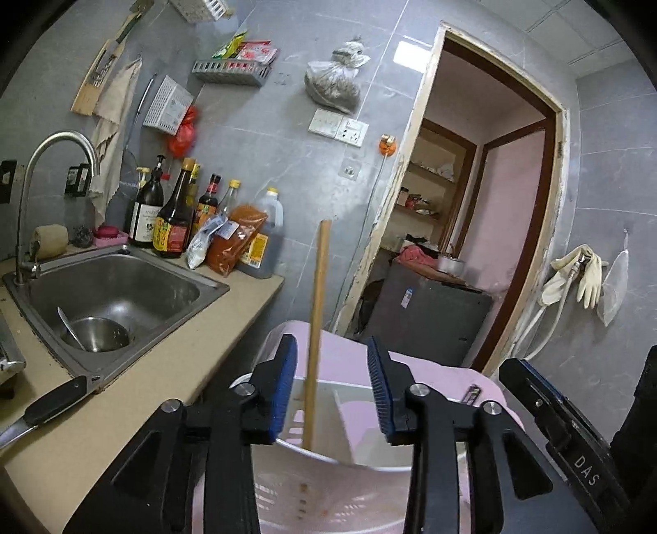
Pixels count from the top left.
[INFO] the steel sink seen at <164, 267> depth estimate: 51.5 cm
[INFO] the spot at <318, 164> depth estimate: 70.9 cm
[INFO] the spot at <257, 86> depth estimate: 64.2 cm
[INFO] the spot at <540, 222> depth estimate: 79.5 cm
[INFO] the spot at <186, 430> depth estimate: 6.1 cm
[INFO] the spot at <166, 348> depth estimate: 27.6 cm
